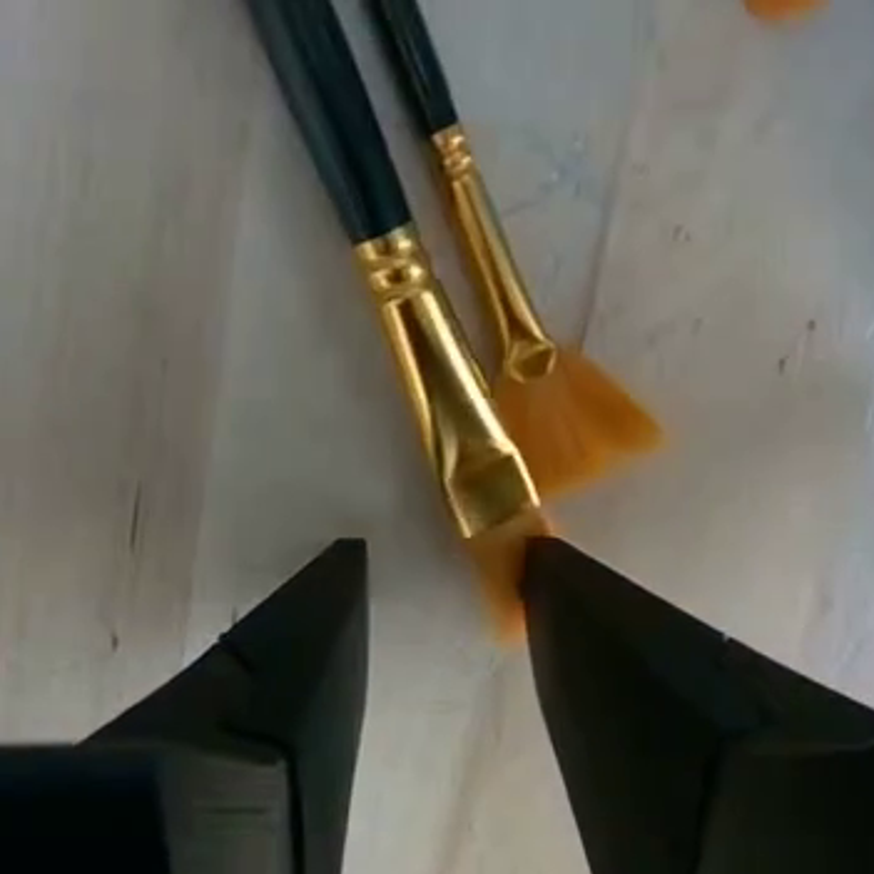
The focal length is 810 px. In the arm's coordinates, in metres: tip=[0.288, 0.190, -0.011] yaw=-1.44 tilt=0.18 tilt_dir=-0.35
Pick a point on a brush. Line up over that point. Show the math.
Brush: at (471, 451)
Going straight down, the gripper lands at: (464, 579)
Offset right in the image ~ -0.002 m
Offset up in the image ~ 0.018 m
Image right, in the arm's axes = (cos(yaw), sin(yaw)) = (cos(-1.44), sin(-1.44)) = (0.130, -0.991)
Image up, in the arm's axes = (-sin(yaw), cos(yaw)) = (0.991, 0.130)
Move = offset right * image right + offset up * image up = -0.002 * (0.130, -0.991) + 0.018 * (0.991, 0.130) = (0.018, 0.004) m
New position = tip + move = (0.288, 0.190) + (0.018, 0.004) = (0.306, 0.194) m
Length of the move = sqrt(0.018**2 + 0.004**2) = 0.018 m
Lined up to begin with (within 0.02 m)? 0.018 < 0.02, so yes
